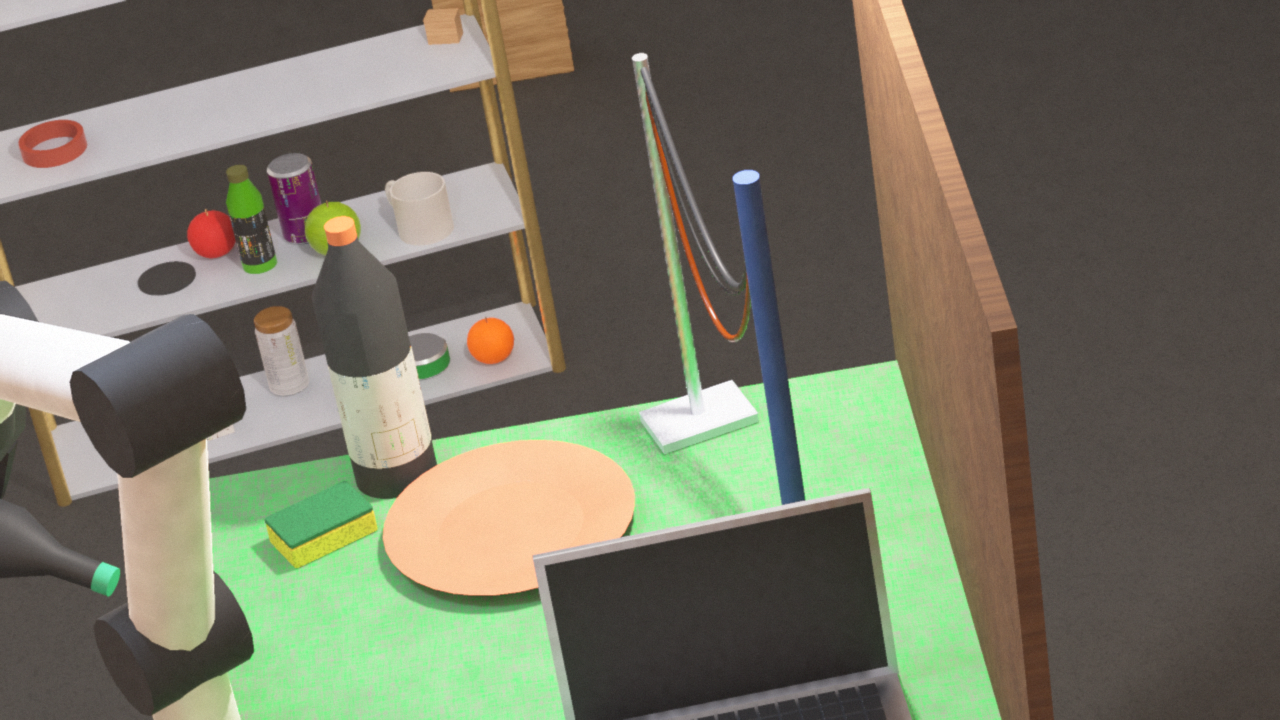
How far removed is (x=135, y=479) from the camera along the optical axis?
102.49 inches

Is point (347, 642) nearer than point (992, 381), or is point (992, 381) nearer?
point (992, 381)

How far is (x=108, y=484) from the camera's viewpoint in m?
4.66

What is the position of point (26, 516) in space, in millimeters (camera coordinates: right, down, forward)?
(-616, 157, 3176)

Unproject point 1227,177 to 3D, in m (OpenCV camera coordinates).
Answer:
(0.916, -0.285, 4.931)

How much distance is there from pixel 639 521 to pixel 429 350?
1.61m

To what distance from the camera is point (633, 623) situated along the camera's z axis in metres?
2.88

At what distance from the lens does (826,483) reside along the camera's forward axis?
10.538 ft

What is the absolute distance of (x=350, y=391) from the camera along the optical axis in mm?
3229

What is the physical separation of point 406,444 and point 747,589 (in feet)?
1.74

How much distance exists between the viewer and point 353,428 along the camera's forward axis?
10.697ft

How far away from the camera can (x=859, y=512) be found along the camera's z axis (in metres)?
2.86

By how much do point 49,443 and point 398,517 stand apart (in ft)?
4.83

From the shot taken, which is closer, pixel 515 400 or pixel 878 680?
pixel 878 680

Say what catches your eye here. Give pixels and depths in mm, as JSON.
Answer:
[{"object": "sponge", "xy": [321, 524], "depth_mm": 3225}, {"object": "plate", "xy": [504, 514], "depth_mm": 3241}]

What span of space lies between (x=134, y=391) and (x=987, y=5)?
322.3 cm

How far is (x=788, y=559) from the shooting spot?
2.87 metres

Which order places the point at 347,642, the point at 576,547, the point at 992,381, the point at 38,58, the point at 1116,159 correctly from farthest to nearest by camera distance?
the point at 38,58, the point at 1116,159, the point at 347,642, the point at 576,547, the point at 992,381
